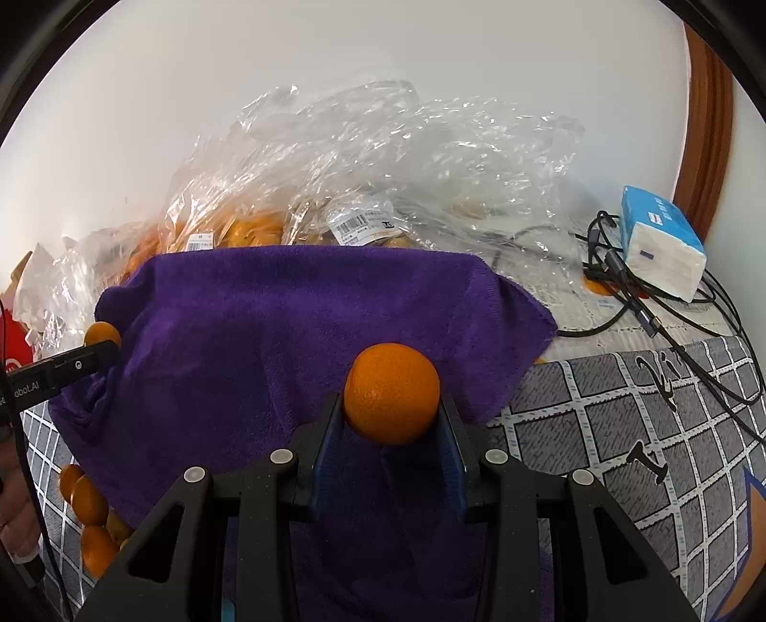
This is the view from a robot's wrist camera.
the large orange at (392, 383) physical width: 3.5 centimeters
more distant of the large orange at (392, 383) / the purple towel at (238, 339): The purple towel
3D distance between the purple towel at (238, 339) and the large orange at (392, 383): 14.0 centimeters
